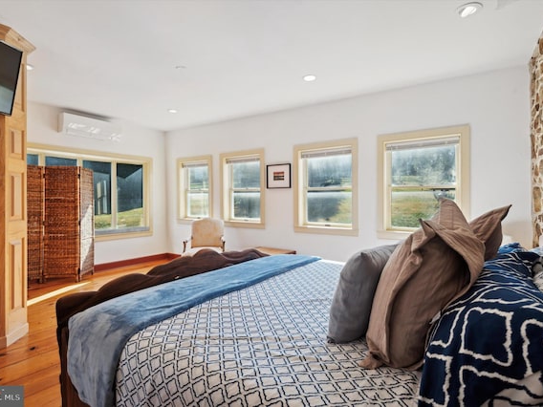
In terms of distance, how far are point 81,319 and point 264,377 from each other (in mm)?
1001

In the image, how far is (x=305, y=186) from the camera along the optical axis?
459cm

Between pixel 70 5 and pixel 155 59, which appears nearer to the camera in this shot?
pixel 70 5

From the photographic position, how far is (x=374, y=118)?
3932 mm

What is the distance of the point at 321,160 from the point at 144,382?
3.74 metres

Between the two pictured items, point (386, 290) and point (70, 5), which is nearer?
point (386, 290)

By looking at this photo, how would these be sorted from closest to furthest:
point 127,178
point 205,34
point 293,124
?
1. point 205,34
2. point 293,124
3. point 127,178

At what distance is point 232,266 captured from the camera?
97.8 inches

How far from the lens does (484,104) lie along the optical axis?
10.9 feet

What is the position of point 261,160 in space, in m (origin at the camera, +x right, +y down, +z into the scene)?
(-0.16, -0.67, 4.89)

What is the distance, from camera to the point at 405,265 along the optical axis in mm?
1033

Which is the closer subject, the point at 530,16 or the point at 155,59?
the point at 530,16

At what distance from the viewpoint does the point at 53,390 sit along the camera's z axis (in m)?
1.99

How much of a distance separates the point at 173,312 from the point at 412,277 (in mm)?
1079

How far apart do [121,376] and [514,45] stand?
12.3 ft

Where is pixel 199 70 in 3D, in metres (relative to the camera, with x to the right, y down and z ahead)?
(-0.75, -1.38, 3.21)

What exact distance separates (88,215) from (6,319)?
7.93 feet

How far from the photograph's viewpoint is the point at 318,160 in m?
4.47

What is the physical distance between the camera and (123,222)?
559 cm

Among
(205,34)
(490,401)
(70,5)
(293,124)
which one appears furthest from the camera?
(293,124)

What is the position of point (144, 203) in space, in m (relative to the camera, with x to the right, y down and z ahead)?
(-2.43, -0.01, 5.90)

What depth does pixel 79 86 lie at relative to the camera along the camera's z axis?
3.66 m

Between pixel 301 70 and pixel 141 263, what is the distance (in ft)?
14.4
